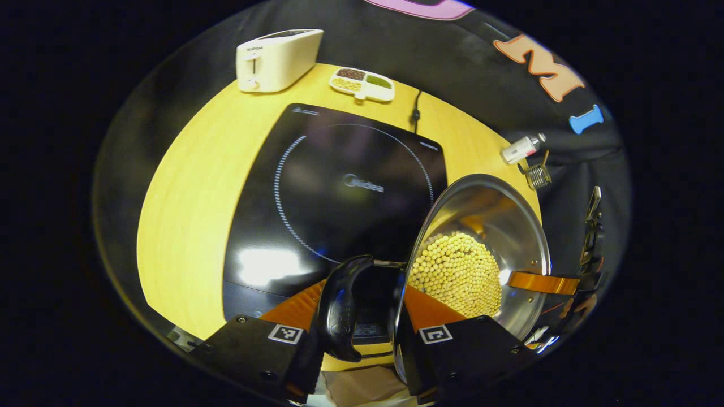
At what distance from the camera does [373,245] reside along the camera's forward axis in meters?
0.188

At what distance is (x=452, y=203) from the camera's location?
163mm

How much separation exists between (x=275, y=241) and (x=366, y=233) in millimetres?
95

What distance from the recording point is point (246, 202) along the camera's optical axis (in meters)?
0.164

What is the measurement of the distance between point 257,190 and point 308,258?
0.321ft

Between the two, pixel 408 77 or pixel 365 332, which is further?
pixel 408 77

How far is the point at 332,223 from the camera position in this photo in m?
0.184

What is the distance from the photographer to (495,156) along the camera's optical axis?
43.6 cm

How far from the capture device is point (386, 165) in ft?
0.752

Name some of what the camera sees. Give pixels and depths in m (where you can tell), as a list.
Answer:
- wire basket (537, 176)
- steel pot (491, 209): 0.181 m
- small bottle (520, 150)
- black induction cooktop (339, 192): 0.197 m
- white toaster (276, 59)

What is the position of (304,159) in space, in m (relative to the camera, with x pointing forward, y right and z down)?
(0.196, -0.068, -0.062)

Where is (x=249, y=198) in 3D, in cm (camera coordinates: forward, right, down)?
(16.6, -12.0, -1.0)

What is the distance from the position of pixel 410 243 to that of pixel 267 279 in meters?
0.162

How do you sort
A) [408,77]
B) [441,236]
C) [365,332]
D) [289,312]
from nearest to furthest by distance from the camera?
1. [289,312]
2. [365,332]
3. [441,236]
4. [408,77]

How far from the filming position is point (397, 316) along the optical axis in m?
0.082

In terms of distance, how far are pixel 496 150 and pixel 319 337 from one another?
669 mm

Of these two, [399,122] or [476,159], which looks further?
[476,159]

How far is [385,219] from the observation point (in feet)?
0.667
